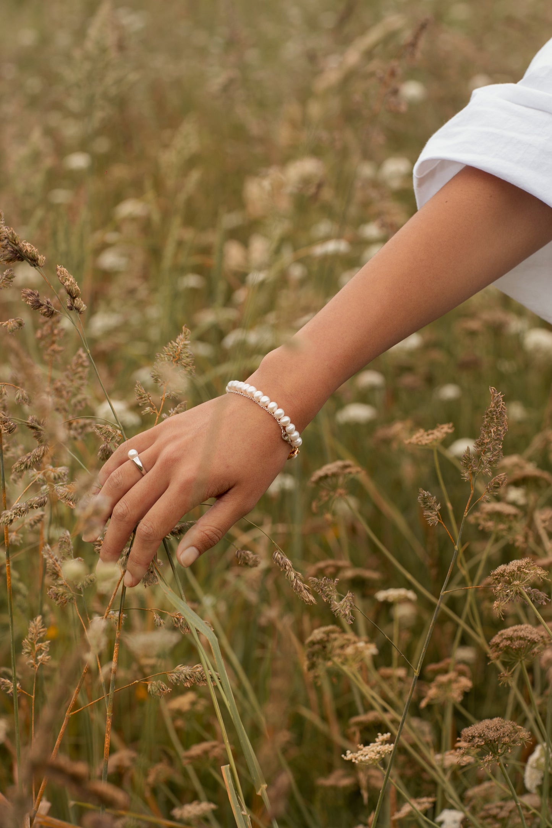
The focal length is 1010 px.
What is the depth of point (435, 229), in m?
0.71
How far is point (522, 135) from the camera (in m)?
0.73
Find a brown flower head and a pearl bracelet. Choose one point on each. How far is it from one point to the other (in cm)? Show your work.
Brown flower head: pixel (488, 440), depth ≈ 65.8 cm
Pearl bracelet: pixel (271, 410), depth ≈ 68.9 cm
Difference across the image ≈ 14.2 cm
Depth difference = 68.9 − 65.8 = 3.1 cm
Straight-line distance = √(difference across the image² + depth difference²) = √(14.2² + 3.1²) = 14.5 cm
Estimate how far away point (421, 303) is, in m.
0.72
